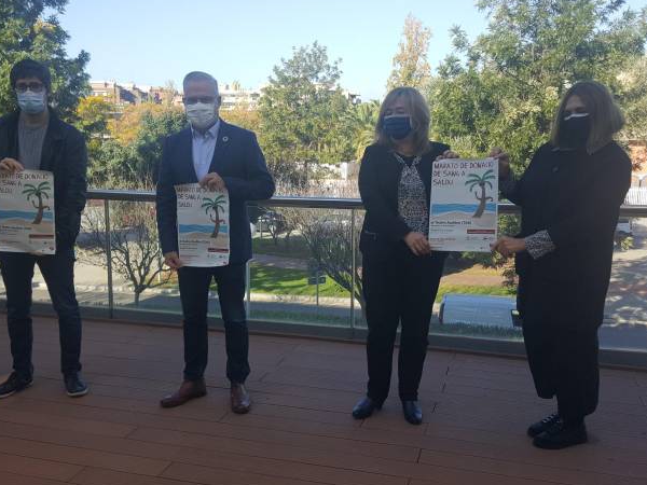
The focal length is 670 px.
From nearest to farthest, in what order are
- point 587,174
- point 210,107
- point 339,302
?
point 587,174 < point 210,107 < point 339,302

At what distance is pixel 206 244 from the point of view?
11.3 ft

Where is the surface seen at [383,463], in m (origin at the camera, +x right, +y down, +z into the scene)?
(0.26, 0.96, 2.89)

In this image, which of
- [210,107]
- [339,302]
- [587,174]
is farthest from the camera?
[339,302]

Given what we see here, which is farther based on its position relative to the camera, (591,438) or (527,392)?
(527,392)

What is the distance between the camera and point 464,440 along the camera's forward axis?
3.14 m

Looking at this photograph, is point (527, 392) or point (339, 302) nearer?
point (527, 392)

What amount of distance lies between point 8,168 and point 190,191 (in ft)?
3.18

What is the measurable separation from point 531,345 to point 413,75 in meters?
47.0

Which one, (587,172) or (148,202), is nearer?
(587,172)

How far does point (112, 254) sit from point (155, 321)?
2.07 ft

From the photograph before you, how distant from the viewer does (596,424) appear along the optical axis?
132 inches

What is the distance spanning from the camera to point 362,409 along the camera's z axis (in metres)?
3.38

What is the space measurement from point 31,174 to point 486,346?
9.72ft

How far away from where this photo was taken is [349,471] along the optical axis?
2.82 metres

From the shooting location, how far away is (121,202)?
5.06 metres

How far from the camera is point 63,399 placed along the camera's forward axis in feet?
11.9

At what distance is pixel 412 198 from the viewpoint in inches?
127

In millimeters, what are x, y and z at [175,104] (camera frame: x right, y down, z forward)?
(-11871, -11087, 53766)

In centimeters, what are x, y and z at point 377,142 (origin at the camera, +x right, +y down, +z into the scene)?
(26, -48, 327)

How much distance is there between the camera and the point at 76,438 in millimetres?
3131

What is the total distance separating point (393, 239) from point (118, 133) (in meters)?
41.7

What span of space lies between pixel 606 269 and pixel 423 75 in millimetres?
46993
